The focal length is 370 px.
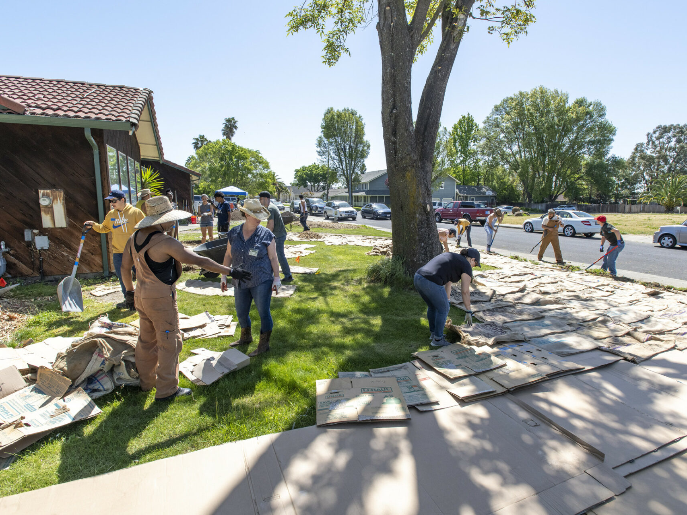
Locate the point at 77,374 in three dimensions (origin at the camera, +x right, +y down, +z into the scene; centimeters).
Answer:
(-242, 106, 339)

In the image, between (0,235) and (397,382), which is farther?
(0,235)

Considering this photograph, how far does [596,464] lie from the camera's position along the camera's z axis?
98.6 inches

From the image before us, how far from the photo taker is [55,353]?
3.91m

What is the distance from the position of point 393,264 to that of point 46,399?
5.63 meters

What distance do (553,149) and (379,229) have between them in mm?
37111

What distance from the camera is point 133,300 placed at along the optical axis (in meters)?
5.71

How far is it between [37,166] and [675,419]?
10.3 m

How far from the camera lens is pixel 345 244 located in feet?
44.9

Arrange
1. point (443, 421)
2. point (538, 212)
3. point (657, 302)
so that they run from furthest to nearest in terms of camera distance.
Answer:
point (538, 212)
point (657, 302)
point (443, 421)

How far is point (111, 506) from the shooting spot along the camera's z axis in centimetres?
225

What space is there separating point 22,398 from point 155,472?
61.2 inches

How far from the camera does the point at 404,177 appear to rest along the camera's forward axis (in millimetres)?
7223

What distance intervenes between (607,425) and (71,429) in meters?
4.31

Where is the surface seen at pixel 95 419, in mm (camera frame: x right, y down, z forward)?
(-2078, 1357, 3123)

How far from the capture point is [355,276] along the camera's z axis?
8.07m

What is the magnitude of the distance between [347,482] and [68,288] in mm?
5175

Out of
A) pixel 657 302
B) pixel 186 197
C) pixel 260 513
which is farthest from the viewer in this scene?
pixel 186 197

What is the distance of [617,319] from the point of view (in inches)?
217

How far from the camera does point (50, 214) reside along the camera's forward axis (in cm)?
753

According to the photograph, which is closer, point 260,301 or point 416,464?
point 416,464

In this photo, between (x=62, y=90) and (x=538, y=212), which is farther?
(x=538, y=212)

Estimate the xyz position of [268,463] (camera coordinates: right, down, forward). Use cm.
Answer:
(-53, 145, 259)
